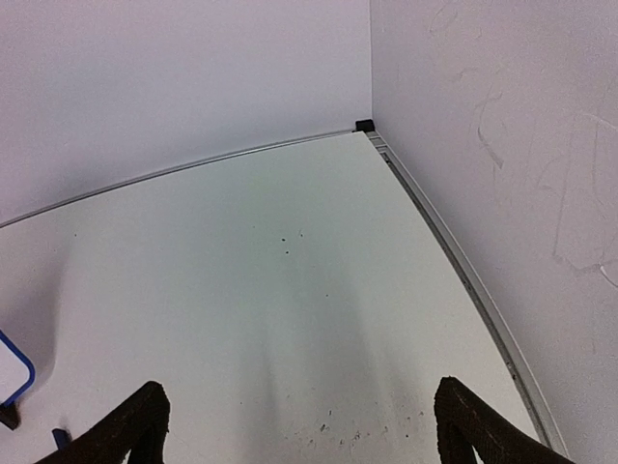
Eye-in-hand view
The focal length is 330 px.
Looking through the camera, the surface at [587, 301] is about 16.2 cm away.
Looking through the camera, the surface at [521, 132] is about 21.5 cm away.
Looking through the camera, the surface at [64, 103] is about 42.4 cm away.
Looking through the camera, the surface at [451, 308] is about 27.0 cm away.
Looking through the camera, the surface at [136, 260] is about 36.5 cm away.
Looking through the camera, the surface at [415, 353] is about 24.7 cm away.
The distance from the surface at [521, 132] to the surface at [64, 103] is 61.6 cm.
The camera sees the surface at [405, 143] at a depth of 43.7 cm.
